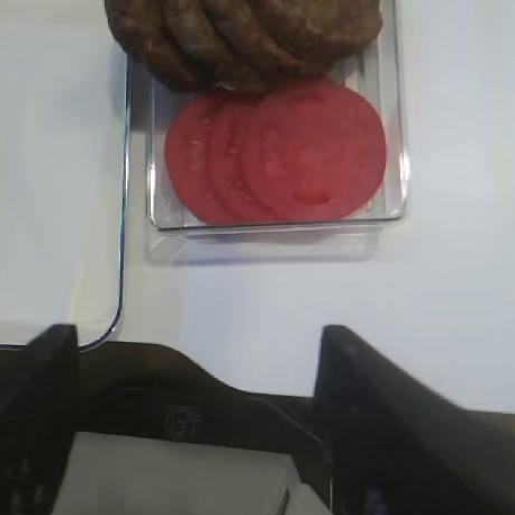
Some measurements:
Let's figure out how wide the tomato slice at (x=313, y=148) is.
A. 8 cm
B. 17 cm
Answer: A.
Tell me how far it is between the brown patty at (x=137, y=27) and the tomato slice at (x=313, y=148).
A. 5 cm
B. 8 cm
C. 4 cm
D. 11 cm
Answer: D.
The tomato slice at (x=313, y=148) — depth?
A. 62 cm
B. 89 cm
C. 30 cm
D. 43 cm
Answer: C.
